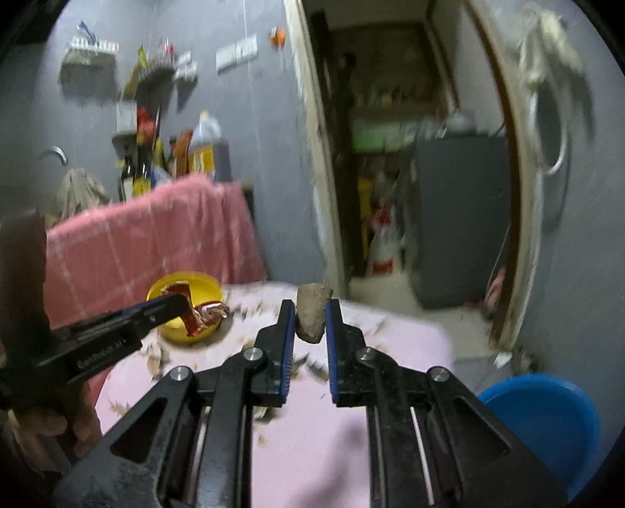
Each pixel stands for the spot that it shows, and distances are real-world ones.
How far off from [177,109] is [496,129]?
1.513 meters

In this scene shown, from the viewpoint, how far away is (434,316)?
1063 millimetres

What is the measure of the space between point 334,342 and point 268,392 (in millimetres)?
33

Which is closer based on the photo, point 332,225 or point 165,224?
point 165,224

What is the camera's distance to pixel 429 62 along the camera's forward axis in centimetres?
132.1

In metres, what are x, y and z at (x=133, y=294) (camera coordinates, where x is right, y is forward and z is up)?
(-0.308, 0.336, -0.080)

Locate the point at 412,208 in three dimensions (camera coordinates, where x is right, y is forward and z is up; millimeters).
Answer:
(541, 1151, 207)

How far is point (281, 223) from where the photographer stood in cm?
77.4

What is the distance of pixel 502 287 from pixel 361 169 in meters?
1.294

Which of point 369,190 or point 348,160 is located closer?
point 348,160

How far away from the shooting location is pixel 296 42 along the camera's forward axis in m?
0.571

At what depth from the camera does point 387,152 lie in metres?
1.653

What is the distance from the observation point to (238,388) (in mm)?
60

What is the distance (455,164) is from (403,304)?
2.585 ft

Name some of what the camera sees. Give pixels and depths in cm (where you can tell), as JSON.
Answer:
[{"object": "blue bin", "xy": [547, 414]}, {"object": "brown scrap", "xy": [311, 315], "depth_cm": 11.9}]

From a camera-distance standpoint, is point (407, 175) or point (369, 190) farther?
point (369, 190)

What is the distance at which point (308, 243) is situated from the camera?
30.41 inches

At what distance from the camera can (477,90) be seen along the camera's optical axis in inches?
35.92
